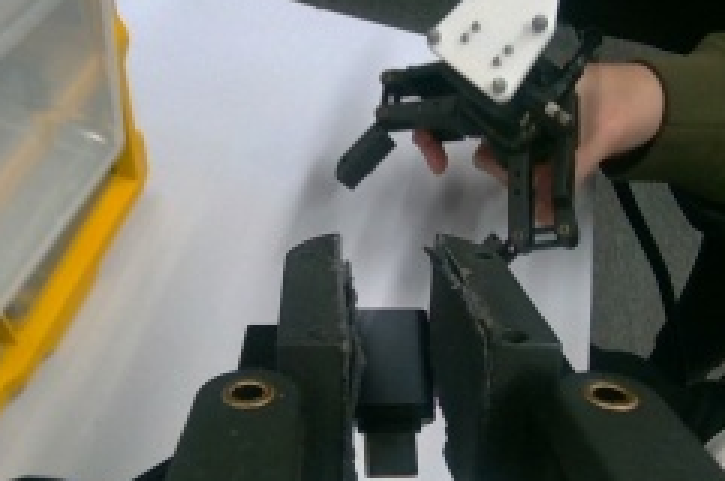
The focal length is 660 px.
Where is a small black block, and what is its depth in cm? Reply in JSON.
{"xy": [392, 368], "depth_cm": 9.0}
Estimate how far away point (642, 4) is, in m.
1.402
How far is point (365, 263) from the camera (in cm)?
42.1
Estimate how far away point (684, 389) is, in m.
0.507
